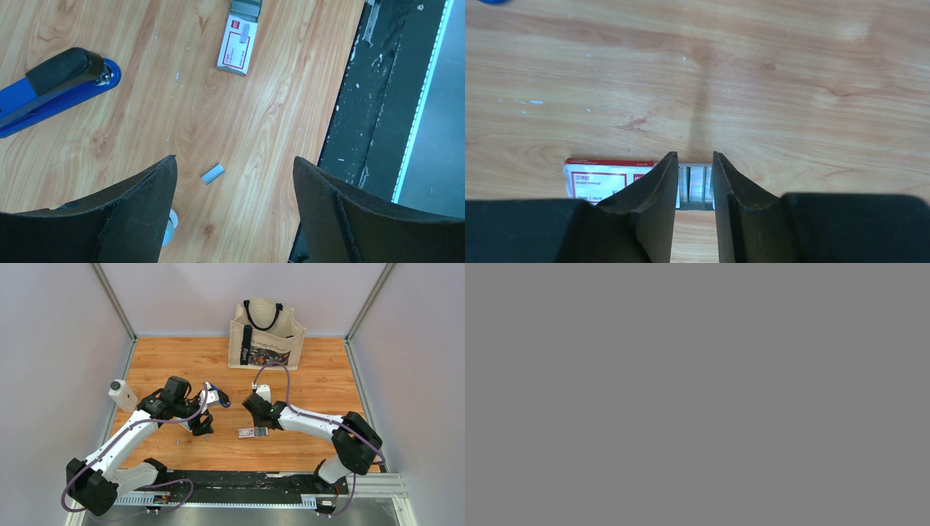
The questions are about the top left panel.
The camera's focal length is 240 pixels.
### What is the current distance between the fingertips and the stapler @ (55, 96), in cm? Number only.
21.6

